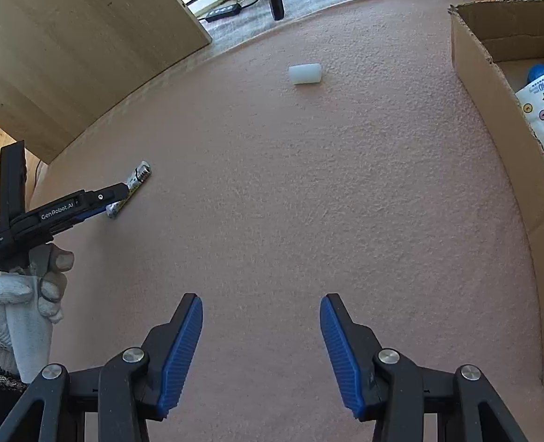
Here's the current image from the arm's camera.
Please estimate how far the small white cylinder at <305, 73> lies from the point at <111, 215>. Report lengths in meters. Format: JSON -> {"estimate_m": 0.284}
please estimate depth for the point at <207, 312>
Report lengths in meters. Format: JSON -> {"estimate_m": 0.225}
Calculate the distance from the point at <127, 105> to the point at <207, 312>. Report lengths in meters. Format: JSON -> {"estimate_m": 0.394}
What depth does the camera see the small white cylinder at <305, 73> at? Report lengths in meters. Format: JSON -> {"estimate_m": 0.244}
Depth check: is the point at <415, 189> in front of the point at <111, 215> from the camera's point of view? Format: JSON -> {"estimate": true}
